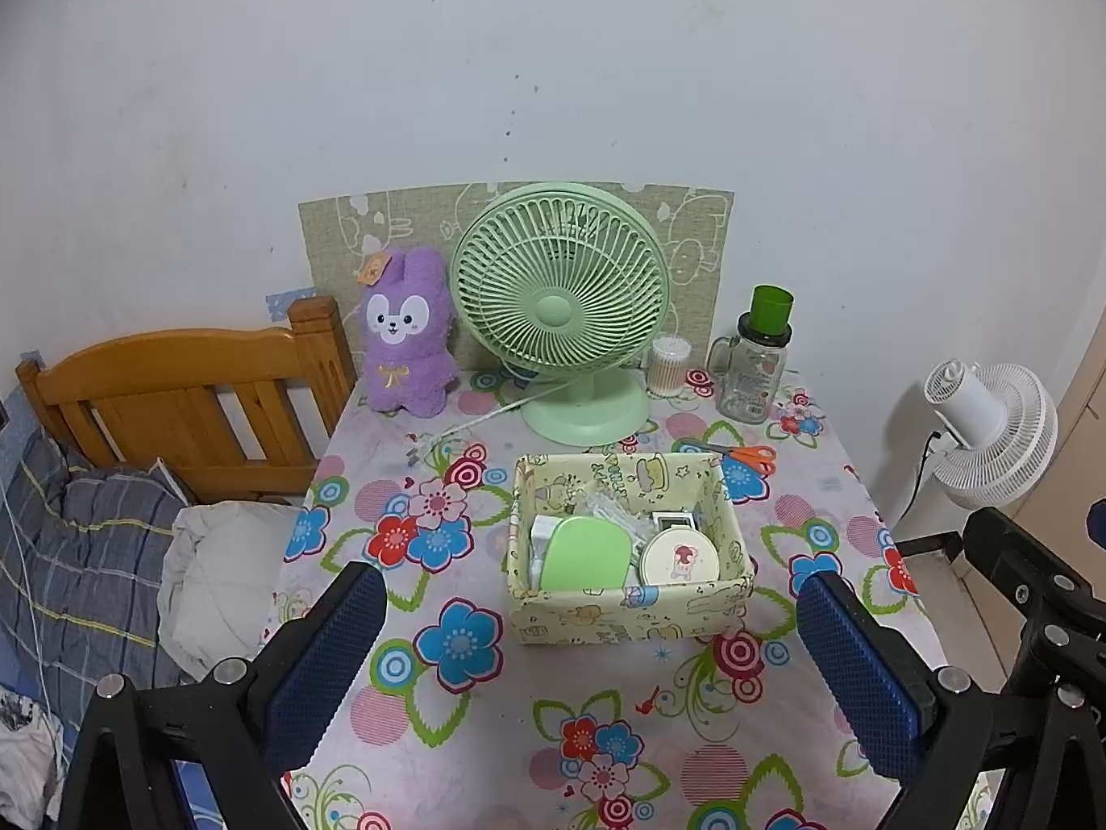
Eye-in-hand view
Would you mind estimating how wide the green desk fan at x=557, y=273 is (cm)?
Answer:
The green desk fan at x=557, y=273: about 21.5 cm.
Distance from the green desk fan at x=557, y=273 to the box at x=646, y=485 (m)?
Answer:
Roughly 0.225 m in a straight line.
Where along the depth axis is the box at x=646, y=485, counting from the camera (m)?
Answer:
That's 0.496 m.
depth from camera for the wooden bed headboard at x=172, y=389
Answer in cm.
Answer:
Approximately 66.8 cm.
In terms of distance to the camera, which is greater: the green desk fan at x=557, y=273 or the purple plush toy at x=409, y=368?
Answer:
I'd go with the purple plush toy.
